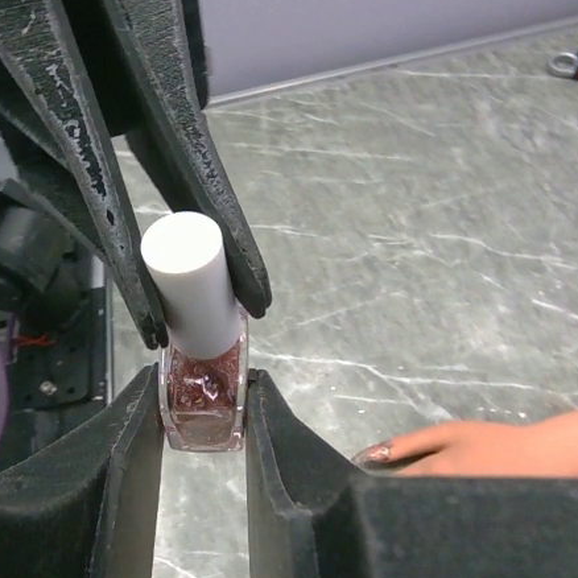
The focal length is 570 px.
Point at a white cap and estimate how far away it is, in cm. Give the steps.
Location: (181, 244)
Opposite edges: (161, 296), (228, 274)
Apparent size = √((228 - 161)² + (296 - 274)²) = 71 px
Actual size ≈ 1.4 cm
Distance = focal length × actual size / apparent size = 570 × 1.4 / 71 = 11.2 cm
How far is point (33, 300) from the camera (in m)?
0.463
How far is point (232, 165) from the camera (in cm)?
61.1
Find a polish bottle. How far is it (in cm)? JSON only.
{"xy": [203, 359], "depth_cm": 12.8}
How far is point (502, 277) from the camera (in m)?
0.492
